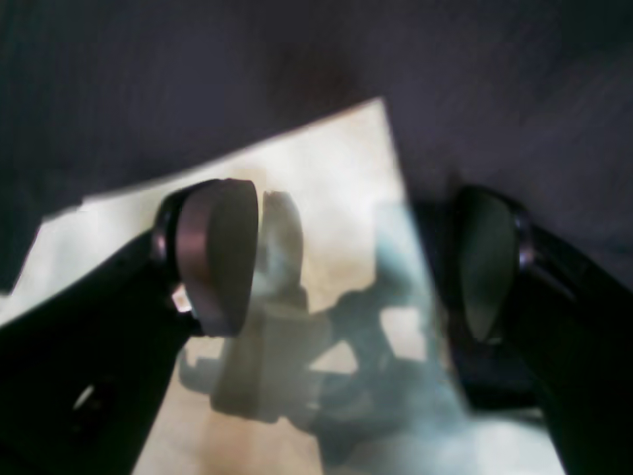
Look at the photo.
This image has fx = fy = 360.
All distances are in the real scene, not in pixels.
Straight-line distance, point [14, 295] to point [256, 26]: 17.3 cm.
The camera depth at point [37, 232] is 17.7 cm.
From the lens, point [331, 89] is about 12.4 cm away.
